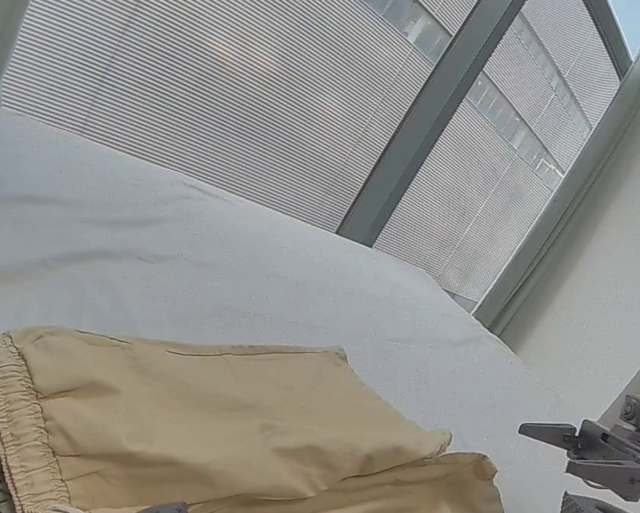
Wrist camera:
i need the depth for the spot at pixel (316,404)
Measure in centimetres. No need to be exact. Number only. 45
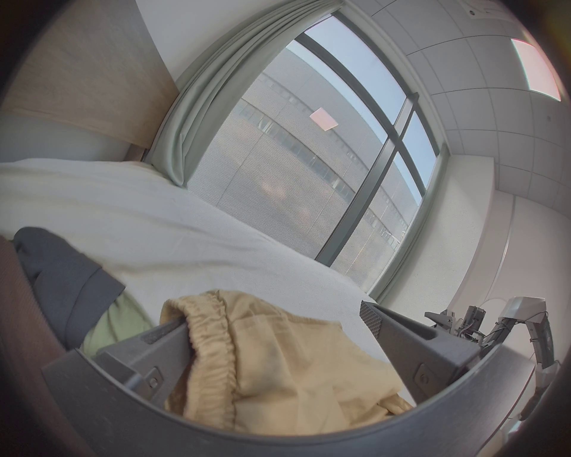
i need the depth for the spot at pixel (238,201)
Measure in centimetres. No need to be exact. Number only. 105
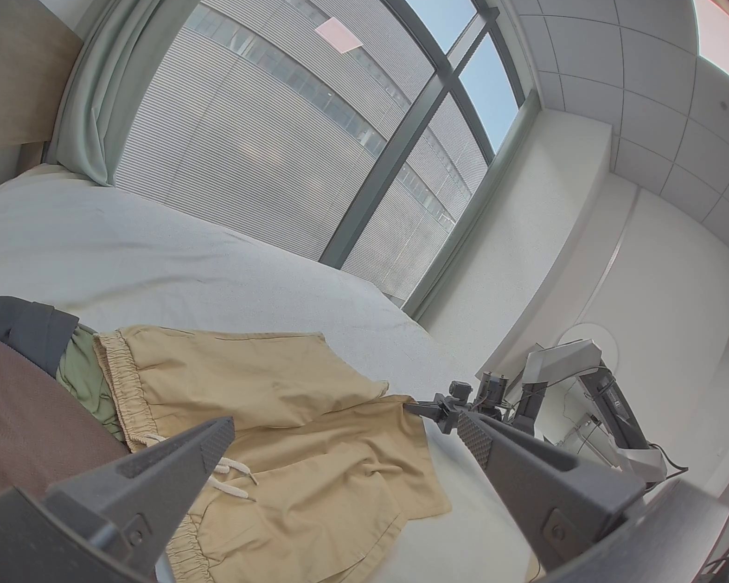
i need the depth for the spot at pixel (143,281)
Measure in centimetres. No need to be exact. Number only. 34
